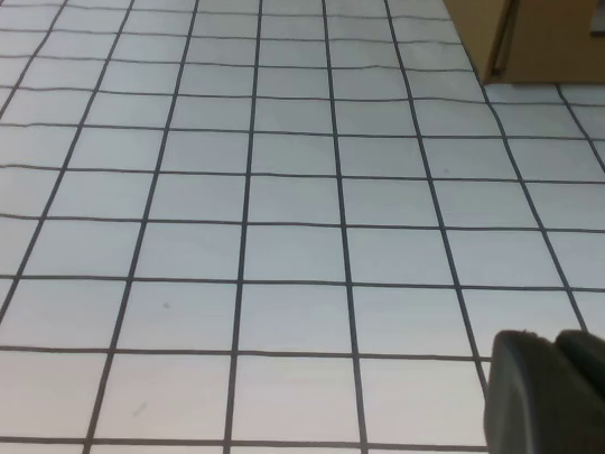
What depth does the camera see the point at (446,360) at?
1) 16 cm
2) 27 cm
2
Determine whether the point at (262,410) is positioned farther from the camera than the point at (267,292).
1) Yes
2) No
2
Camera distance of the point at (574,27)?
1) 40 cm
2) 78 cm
1
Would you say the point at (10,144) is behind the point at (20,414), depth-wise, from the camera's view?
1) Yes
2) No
1
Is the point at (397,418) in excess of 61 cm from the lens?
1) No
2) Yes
1
